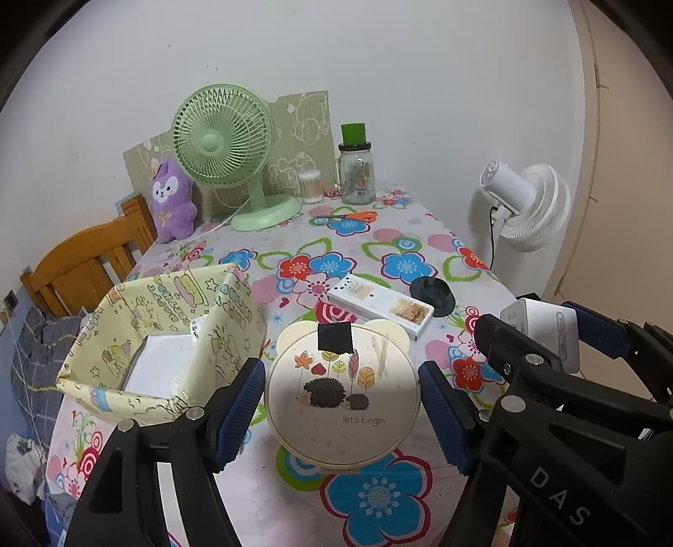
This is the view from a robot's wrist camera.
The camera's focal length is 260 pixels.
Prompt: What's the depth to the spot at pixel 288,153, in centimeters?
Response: around 60.1cm

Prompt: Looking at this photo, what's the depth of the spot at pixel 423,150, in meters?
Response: around 0.639m

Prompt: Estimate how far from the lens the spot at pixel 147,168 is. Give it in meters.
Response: around 0.521m

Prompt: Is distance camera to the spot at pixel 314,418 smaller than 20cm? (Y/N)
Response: Y

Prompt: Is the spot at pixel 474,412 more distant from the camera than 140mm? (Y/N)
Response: N

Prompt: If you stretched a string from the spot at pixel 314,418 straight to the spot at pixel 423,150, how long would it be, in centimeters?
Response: around 75.7cm

